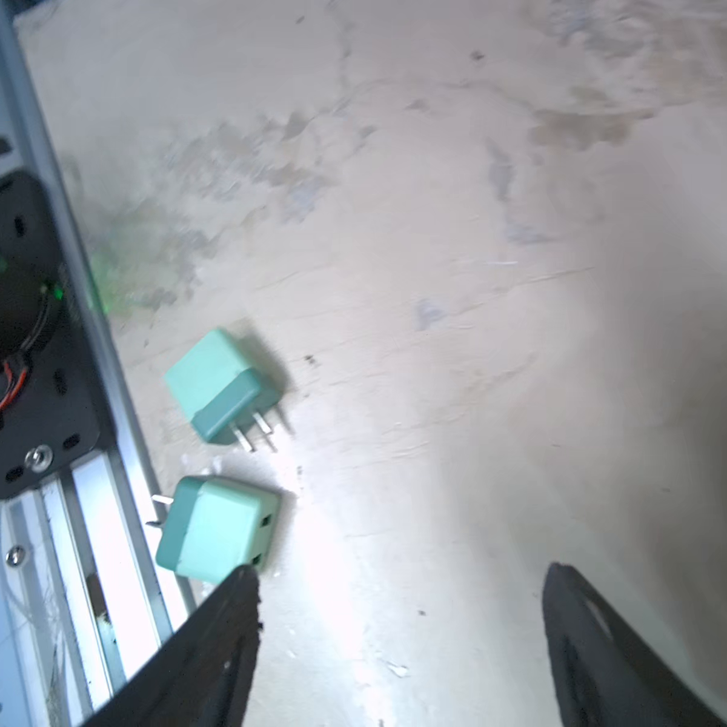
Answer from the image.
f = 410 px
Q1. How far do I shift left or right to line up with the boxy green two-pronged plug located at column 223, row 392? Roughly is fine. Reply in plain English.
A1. It's 9 cm left.

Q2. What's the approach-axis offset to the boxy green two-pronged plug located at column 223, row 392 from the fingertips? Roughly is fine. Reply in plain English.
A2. Roughly 12 cm.

